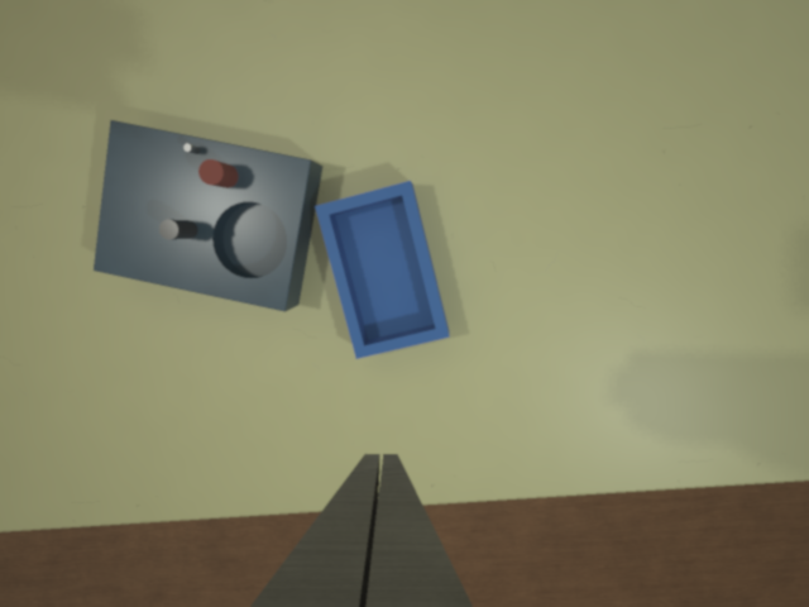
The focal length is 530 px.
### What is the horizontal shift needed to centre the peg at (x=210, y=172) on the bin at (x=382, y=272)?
Around 0.110 metres.

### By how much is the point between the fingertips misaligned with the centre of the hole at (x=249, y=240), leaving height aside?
Around 0.115 metres.

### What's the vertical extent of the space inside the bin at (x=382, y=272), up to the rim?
Around 0.019 metres.

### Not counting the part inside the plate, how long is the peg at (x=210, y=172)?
Around 0.022 metres.

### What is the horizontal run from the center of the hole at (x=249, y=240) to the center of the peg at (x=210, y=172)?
Around 0.040 metres.

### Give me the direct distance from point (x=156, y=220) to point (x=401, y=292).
Around 0.158 metres.

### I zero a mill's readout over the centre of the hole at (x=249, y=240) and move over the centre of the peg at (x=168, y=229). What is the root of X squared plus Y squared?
Around 0.038 metres.

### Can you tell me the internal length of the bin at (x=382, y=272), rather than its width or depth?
Around 0.084 metres.

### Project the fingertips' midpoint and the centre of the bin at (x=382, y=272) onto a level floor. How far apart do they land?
Around 0.038 metres.

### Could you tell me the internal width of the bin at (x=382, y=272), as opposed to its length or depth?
Around 0.046 metres.

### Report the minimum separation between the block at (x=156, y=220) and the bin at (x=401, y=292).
Around 0.006 metres.

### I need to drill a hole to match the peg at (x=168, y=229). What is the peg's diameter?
Around 0.011 metres.

